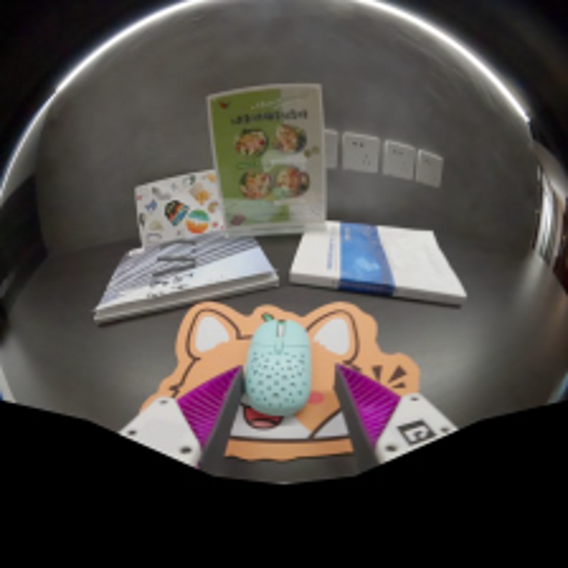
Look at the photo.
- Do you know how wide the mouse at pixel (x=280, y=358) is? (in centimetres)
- 5.4 centimetres.
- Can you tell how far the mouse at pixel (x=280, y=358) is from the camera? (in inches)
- 6.6 inches.
